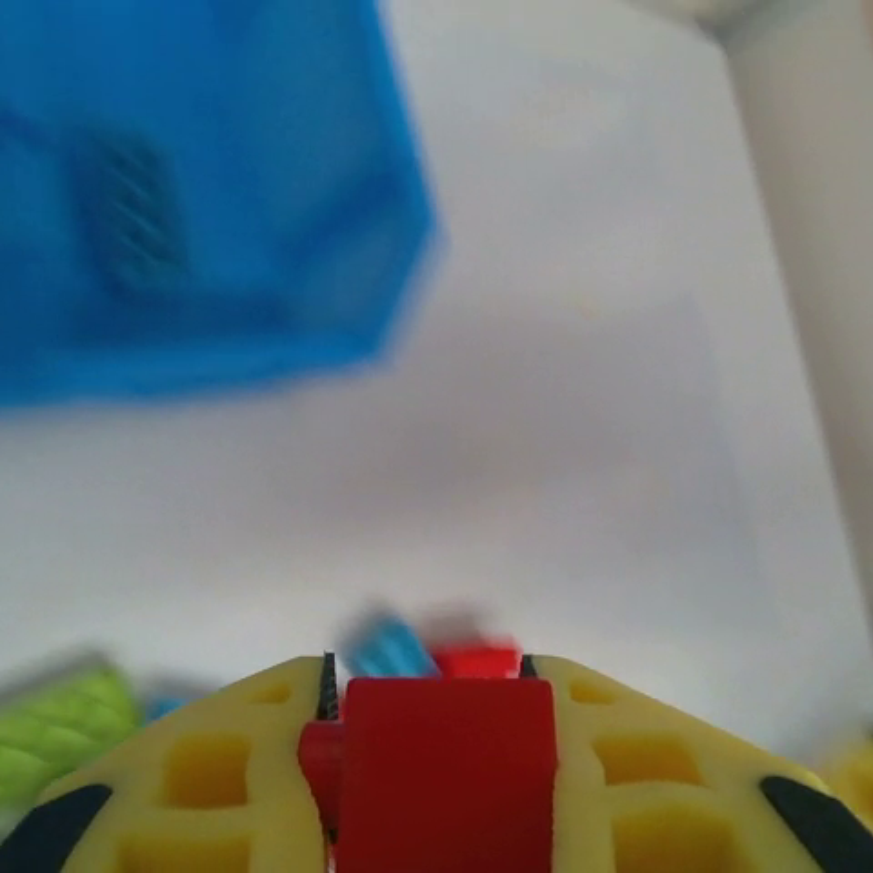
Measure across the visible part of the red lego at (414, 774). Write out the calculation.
Real span ≈ 1.9 cm
Edges: (339, 774), (553, 774)
Apparent span = 553 − 339 = 214 px
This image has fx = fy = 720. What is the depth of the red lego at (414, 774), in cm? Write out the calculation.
Depth = focal length × real span / apparent span = 720 × 1.9 / 214 = 6.4 cm
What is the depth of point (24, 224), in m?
0.297
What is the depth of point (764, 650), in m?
0.554
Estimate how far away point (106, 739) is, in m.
0.270
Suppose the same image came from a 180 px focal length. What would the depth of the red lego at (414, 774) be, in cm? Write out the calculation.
Depth = focal length × real span / apparent span = 180 × 1.9 / 214 = 1.6 cm
